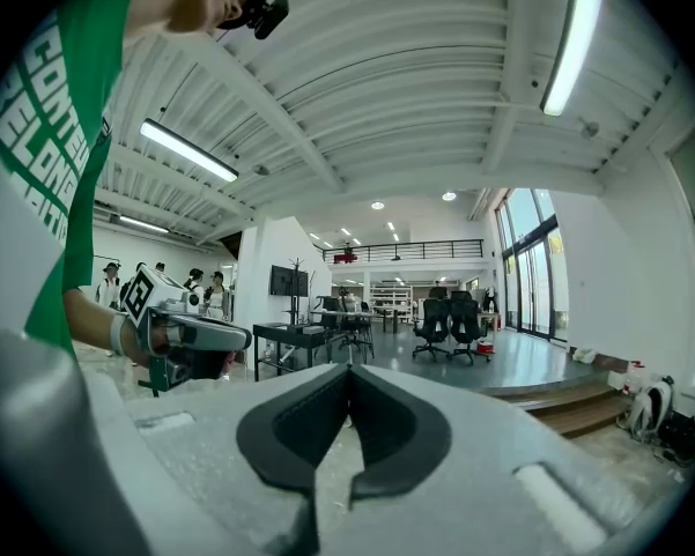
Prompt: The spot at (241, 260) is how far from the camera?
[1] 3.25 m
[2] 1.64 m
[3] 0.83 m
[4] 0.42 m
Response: [1] 3.25 m

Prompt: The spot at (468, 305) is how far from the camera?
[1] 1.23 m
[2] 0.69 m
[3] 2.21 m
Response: [3] 2.21 m

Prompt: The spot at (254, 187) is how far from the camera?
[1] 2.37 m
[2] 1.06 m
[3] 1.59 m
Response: [1] 2.37 m

